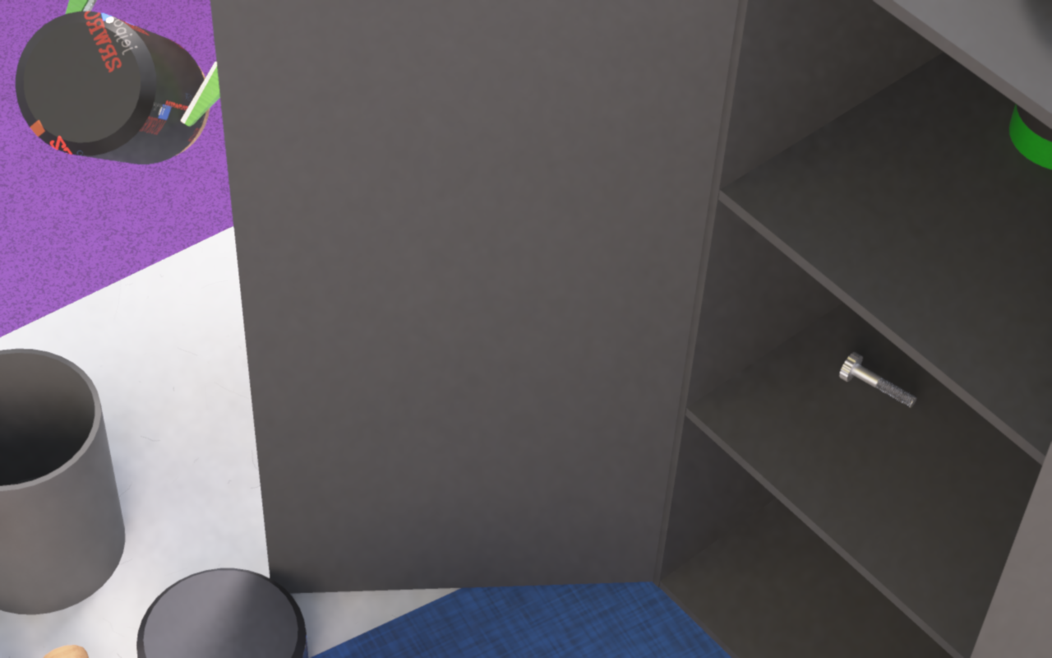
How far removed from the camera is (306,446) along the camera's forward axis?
3.295 ft

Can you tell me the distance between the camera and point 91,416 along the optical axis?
1.075m

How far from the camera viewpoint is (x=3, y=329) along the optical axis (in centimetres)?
232.6

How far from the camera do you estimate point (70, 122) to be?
978 mm

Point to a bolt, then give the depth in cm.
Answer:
(874, 379), 100.0 cm

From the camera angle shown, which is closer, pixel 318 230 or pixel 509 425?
pixel 318 230

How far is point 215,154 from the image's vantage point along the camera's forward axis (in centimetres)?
251.6

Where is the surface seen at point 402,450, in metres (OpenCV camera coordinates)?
(-0.060, 0.059, 1.012)

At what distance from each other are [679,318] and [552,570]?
0.682ft

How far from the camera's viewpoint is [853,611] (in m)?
1.103

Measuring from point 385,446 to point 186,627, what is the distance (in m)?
0.144

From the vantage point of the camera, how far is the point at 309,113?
0.837 meters

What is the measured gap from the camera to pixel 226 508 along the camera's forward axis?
1139 millimetres

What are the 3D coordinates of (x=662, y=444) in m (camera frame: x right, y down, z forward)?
(0.067, 0.057, 1.021)

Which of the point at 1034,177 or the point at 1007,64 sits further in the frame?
the point at 1034,177

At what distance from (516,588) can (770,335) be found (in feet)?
0.687

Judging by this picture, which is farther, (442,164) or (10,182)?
(10,182)

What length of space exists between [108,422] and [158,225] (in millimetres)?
1289
